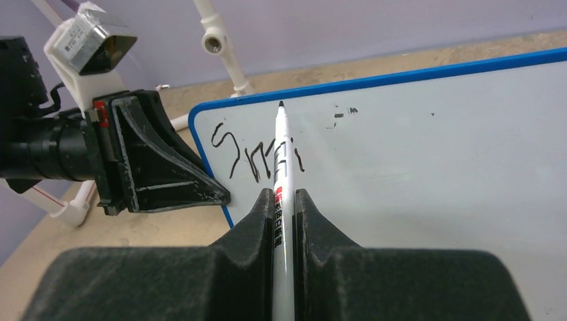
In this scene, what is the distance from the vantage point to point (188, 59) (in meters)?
0.77

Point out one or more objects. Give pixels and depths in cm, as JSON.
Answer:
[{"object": "white marker", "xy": [282, 157], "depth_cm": 15.4}]

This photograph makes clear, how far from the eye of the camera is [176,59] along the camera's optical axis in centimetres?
78.3

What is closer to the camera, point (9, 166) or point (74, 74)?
point (74, 74)

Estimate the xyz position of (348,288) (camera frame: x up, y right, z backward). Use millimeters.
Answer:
(-14, 7, -32)

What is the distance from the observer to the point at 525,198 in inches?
7.00

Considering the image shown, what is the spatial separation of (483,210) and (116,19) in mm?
299

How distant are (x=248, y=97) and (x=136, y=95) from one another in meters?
0.11

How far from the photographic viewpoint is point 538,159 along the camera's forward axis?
16.6cm

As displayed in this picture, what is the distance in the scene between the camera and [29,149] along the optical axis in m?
0.24

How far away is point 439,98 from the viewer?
0.17 metres

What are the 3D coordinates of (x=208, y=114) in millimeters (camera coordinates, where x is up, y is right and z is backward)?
(41, -66, -237)

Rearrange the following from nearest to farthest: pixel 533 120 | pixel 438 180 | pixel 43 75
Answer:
pixel 533 120, pixel 438 180, pixel 43 75

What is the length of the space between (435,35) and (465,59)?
9.8 cm

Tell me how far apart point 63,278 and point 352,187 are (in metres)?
0.20

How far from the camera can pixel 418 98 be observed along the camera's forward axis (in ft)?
0.57

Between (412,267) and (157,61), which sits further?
(157,61)

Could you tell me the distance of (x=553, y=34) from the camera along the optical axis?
447 mm
